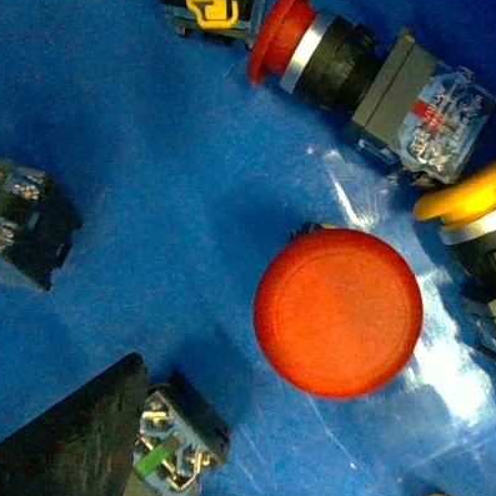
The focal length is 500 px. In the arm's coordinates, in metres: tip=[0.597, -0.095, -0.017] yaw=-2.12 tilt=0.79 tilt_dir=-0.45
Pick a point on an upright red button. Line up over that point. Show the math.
Upright red button: at (337, 310)
Where the gripper would land: (348, 376)
Gap right in the image ≈ -0.002 m
Gap up in the image ≈ 0.013 m
Image right, in the arm's axes = (cos(yaw), sin(yaw)) = (cos(-2.12), sin(-2.12)) = (-0.522, -0.853)
Image up, in the arm's axes = (-sin(yaw), cos(yaw)) = (0.853, -0.522)
Move = gap right * image right + gap up * image up = -0.002 * (-0.522, -0.853) + 0.013 * (0.853, -0.522) = (0.012, -0.005) m
Goal = tip + move = (0.597, -0.095) + (0.012, -0.005) = (0.609, -0.100) m
Distance to move = sqrt(0.012^2 + (-0.005)^2) = 0.013 m
Lined up before the move (within 0.02 m)? 0.013 < 0.02, so yes
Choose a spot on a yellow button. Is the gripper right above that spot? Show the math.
Yellow button: at (475, 199)
Where the gripper would land: (348, 376)
Gap right in the image ≈ 0.038 m
Gap up in the image ≈ 0.054 m
Image right, in the arm's axes = (cos(yaw), sin(yaw)) = (cos(-2.12), sin(-2.12)) = (-0.522, -0.853)
Image up, in the arm's axes = (-sin(yaw), cos(yaw)) = (0.853, -0.522)
Move = gap right * image right + gap up * image up = 0.038 * (-0.522, -0.853) + 0.054 * (0.853, -0.522) = (0.026, -0.061) m
Goal = tip + move = (0.597, -0.095) + (0.026, -0.061) = (0.623, -0.156) m
Distance to move = sqrt(0.026^2 + (-0.061)^2) = 0.066 m
Lined up (within 0.02 m)? 0.066 >= 0.02, so no
